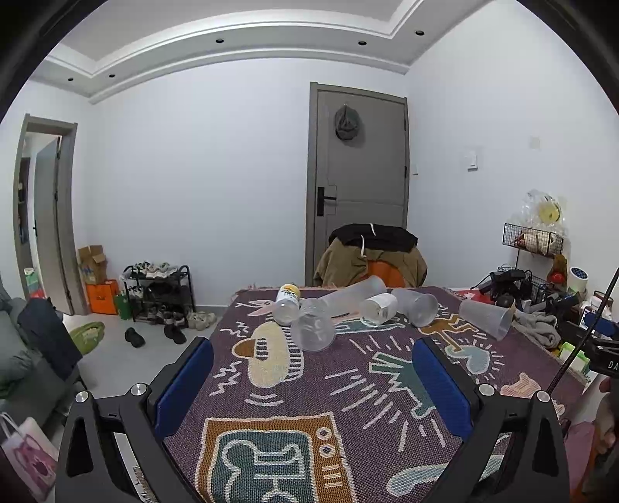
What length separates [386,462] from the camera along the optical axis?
0.212 meters

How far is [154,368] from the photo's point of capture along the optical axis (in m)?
1.250

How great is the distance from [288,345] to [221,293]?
1.706 meters

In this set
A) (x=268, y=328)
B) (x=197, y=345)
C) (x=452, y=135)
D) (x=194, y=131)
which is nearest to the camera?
(x=197, y=345)

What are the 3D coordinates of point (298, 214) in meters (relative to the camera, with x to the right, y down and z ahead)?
(-0.108, -0.436, 1.884)

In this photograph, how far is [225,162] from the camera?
1698 millimetres

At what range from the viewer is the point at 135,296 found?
5.501ft

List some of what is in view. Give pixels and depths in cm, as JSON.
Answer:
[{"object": "labelled cup", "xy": [379, 308], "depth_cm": 53.1}, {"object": "tall cup", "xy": [354, 296], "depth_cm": 61.2}, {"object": "table", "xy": [387, 406], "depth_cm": 30.9}, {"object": "bottle", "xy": [287, 304], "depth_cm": 55.0}]

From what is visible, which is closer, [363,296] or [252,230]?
[363,296]

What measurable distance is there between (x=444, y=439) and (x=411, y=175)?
2018mm

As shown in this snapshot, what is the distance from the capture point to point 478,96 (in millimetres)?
835

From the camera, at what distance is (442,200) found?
1430mm

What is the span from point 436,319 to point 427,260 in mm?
1230

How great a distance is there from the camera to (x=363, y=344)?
1.577 ft

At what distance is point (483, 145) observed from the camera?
36.74 inches

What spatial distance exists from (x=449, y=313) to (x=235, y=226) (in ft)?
5.534

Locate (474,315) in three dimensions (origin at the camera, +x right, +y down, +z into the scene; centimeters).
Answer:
(43.0, 12.3, 51.6)

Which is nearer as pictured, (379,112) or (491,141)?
(491,141)
